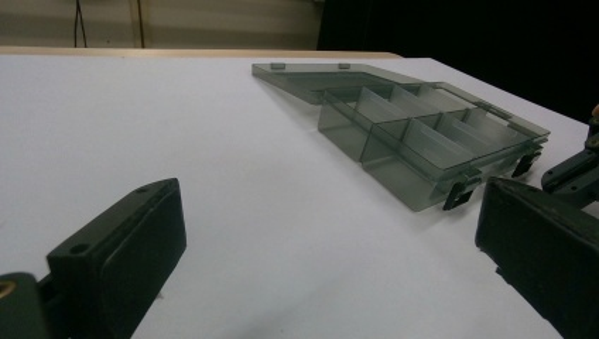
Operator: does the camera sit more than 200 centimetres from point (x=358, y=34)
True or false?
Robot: False
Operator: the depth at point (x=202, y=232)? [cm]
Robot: Approximately 17.3 centimetres.
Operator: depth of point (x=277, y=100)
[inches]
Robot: Maybe 13.1 inches.
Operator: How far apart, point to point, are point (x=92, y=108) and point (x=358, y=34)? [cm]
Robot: It comes to 141.3 centimetres.
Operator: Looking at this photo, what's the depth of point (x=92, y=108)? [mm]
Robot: 253 millimetres or so.
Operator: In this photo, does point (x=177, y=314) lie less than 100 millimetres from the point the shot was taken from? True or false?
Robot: False
